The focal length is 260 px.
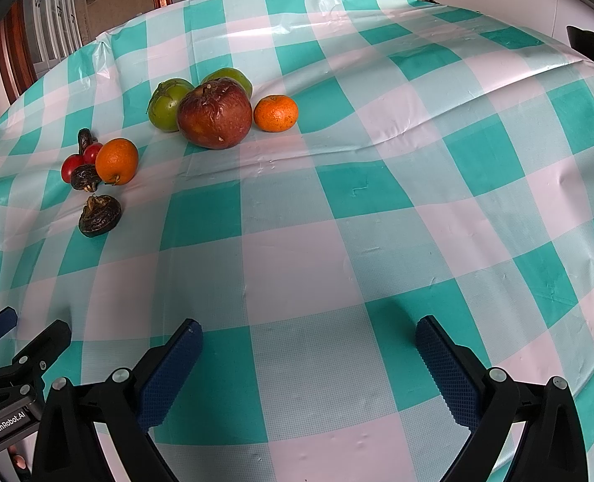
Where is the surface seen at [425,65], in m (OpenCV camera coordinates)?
(0.109, -0.155, 0.165)

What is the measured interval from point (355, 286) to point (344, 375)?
4.6 centimetres

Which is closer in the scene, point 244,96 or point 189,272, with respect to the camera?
point 189,272

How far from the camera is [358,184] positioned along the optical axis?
6.94 inches

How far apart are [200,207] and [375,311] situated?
5.22 inches

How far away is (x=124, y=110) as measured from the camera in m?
0.265

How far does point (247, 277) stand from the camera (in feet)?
0.445

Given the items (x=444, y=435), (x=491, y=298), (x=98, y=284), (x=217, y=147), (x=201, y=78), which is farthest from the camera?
(x=201, y=78)

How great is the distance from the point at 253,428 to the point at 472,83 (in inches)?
10.81

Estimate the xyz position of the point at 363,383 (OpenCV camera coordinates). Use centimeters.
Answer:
(2.9, 6.3, 9.8)

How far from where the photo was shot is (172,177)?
0.199 metres

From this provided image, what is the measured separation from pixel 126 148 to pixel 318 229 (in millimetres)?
185

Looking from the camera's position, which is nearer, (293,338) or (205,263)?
(293,338)

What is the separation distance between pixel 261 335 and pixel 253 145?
167 mm

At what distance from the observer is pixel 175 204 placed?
0.580 feet

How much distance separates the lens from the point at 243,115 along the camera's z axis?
19.1 cm

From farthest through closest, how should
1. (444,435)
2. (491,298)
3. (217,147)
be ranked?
(217,147) → (491,298) → (444,435)

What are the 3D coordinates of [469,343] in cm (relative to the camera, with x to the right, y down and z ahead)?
(8.8, 5.2, 10.2)

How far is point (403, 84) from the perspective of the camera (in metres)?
0.177

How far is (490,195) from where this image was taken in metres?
0.158

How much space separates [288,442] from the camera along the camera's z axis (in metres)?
0.084

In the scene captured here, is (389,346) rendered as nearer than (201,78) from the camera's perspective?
Yes

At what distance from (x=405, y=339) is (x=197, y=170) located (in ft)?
0.643
